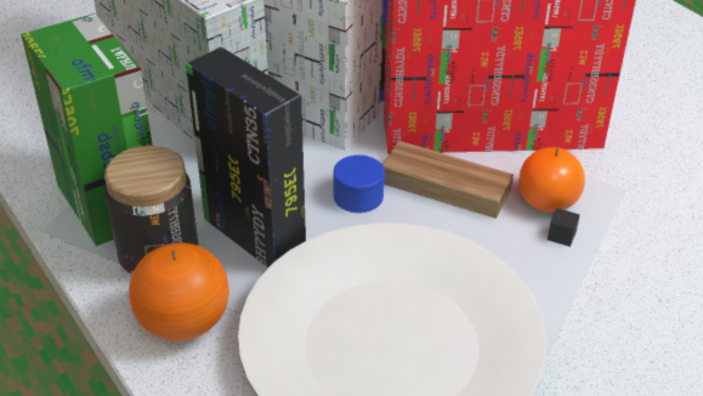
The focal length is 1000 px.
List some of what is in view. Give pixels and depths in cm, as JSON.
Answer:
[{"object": "block", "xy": [563, 227], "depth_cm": 87.7}, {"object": "box", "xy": [169, 7], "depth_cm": 91.0}, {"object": "plate", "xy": [392, 340], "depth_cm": 80.0}]

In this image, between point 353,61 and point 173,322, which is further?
point 353,61

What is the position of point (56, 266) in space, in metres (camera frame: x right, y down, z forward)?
(-0.254, 0.059, 0.868)

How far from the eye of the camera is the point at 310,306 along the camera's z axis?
0.824 m

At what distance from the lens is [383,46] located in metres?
1.008

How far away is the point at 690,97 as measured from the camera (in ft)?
3.484

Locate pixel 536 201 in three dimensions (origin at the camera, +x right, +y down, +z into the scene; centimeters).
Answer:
(16.7, 0.3, 89.9)

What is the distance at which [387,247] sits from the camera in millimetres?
864

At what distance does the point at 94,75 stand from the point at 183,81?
171 mm

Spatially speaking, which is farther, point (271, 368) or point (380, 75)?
point (380, 75)

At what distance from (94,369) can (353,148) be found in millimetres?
769

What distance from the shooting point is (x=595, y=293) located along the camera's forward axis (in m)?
0.846

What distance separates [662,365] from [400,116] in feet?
1.096

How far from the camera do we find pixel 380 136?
1.006 meters

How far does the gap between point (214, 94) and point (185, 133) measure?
0.734 feet

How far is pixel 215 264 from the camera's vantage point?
0.786 meters

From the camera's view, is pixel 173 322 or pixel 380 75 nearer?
pixel 173 322

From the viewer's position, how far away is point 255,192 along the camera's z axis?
81.7cm
